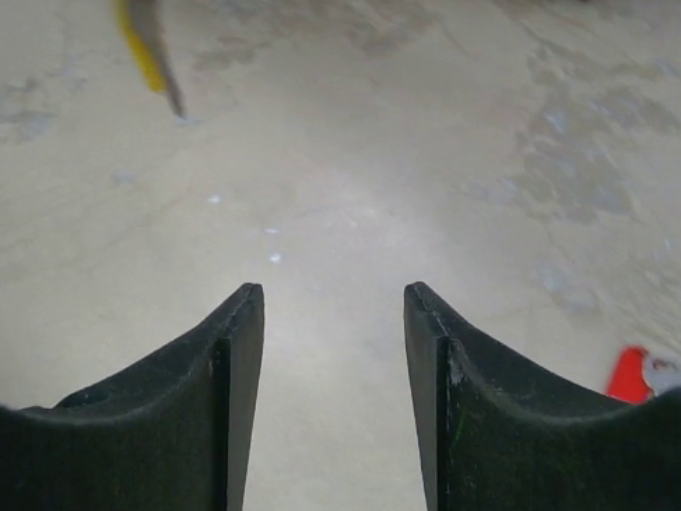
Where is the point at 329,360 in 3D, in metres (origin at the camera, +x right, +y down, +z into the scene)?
(-0.007, 0.066, 0.350)

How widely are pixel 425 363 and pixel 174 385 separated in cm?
5.1

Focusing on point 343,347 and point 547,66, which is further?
point 547,66

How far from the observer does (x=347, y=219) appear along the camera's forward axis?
39.5 cm

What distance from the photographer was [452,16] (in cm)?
47.5

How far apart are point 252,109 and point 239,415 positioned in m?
0.379

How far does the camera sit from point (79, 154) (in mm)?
450

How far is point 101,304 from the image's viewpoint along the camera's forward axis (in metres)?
0.385

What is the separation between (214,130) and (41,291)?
178mm

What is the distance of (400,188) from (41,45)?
38.6 cm

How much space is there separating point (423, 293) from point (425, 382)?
0.094 feet

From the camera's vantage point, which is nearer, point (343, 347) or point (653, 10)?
point (343, 347)

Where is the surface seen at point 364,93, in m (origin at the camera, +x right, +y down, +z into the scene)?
(0.019, -0.133, 0.446)

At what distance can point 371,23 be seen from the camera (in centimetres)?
48.2

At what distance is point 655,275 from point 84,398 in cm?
36.5

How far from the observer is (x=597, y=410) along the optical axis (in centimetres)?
6.7

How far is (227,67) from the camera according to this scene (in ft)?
1.561

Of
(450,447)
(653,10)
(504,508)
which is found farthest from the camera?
(653,10)

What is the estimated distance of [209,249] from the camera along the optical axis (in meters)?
0.395

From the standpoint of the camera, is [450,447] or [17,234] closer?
[450,447]

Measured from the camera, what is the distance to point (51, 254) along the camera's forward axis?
1.339 ft

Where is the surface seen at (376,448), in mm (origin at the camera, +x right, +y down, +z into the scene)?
(21, 112, 324)

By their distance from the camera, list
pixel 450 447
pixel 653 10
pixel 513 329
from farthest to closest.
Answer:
pixel 653 10, pixel 513 329, pixel 450 447
